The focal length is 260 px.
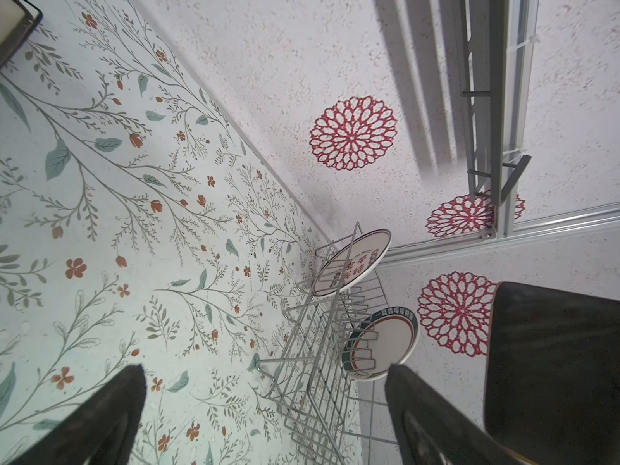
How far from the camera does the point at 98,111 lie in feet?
0.78

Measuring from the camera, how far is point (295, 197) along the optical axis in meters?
0.65

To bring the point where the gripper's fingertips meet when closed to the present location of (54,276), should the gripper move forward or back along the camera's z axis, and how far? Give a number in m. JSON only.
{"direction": "forward", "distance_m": 0.085}

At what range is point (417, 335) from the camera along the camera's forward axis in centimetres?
56.7

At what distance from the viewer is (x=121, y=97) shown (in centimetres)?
26.5

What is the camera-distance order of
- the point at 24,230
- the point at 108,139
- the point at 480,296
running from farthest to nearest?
the point at 480,296 → the point at 108,139 → the point at 24,230

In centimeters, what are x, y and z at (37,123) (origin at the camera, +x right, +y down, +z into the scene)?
(-23.4, -8.8, 18.7)

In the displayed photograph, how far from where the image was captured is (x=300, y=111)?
50.5 cm

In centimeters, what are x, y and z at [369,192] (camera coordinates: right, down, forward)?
(14.2, -9.5, 69.4)

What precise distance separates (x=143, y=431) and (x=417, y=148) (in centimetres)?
62.1

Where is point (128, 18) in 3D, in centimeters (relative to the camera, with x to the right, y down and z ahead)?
(-23.2, -25.8, 29.7)

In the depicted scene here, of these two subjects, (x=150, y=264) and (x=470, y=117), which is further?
(x=470, y=117)

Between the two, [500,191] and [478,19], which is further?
[500,191]

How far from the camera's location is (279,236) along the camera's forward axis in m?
0.52

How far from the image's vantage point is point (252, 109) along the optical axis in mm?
494

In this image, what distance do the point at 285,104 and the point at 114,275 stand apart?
1.328ft

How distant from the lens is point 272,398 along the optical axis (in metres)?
0.39

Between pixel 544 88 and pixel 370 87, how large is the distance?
0.891 feet

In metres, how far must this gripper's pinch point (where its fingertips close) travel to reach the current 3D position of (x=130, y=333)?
0.20

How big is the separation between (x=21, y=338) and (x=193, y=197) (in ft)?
0.71

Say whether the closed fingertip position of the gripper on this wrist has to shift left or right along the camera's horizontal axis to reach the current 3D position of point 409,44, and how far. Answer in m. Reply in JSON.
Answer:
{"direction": "right", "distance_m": 0.164}

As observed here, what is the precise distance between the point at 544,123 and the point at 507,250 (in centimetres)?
35.6

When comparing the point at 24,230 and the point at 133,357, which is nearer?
the point at 24,230

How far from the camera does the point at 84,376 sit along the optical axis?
18.3 cm

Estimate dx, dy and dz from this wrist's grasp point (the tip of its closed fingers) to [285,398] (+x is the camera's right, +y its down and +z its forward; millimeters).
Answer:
(-27, 202, 328)

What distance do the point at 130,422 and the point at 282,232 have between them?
1.536 feet

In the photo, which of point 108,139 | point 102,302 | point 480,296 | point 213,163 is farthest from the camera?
point 480,296
